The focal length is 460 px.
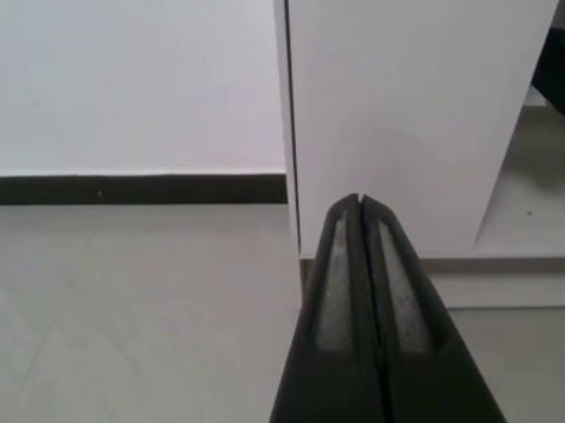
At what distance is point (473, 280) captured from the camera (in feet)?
2.016

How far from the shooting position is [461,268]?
61.8 centimetres

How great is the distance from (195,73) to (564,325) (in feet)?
1.977

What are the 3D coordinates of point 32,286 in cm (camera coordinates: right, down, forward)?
(-35.4, 10.7, 67.0)

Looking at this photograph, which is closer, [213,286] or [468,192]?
[468,192]

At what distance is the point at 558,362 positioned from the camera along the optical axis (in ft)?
1.804

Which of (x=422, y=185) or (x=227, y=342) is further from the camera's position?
(x=227, y=342)

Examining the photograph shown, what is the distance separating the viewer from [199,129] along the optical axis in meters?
0.673

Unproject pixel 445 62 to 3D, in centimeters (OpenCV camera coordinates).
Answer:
(13.2, -12.1, 36.4)

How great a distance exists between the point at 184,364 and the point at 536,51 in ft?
1.669

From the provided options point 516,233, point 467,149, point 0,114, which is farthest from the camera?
point 0,114

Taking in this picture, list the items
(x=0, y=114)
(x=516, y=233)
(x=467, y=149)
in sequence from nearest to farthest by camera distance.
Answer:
1. (x=467, y=149)
2. (x=516, y=233)
3. (x=0, y=114)

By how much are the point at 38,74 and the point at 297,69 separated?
1.405ft

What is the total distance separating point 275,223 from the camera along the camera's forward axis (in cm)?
71.9

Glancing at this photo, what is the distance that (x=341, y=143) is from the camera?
420mm

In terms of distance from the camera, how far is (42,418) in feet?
1.776

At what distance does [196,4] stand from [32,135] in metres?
0.322

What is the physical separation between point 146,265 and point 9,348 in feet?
0.647

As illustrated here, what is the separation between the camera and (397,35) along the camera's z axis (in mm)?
352

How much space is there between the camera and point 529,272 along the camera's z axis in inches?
24.28

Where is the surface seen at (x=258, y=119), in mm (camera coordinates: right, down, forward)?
(-34, -130, 658)

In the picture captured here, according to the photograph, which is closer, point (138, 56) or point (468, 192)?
point (468, 192)

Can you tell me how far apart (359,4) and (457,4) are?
7.4 centimetres
